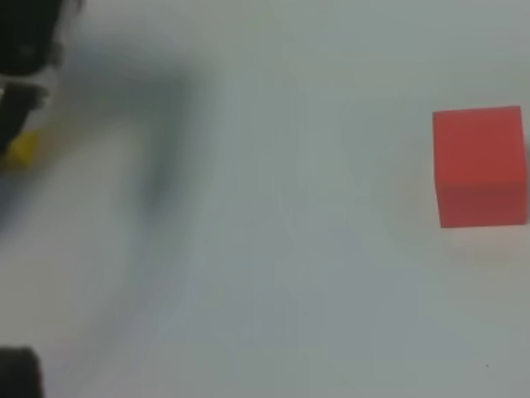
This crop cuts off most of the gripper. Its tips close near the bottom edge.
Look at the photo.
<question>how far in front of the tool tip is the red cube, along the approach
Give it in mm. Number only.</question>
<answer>214</answer>
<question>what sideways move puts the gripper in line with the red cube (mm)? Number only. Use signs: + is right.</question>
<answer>+58</answer>
